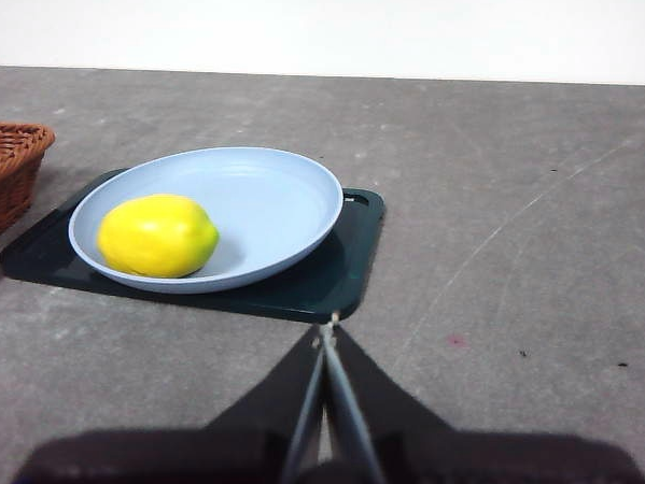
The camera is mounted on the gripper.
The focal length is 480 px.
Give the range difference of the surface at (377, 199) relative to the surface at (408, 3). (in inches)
-10.3

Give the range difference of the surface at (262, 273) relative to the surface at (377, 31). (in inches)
-15.8

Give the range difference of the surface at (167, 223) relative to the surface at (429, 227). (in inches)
-3.5

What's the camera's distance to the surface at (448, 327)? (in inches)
11.7

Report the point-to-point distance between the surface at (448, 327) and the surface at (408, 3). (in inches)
21.3

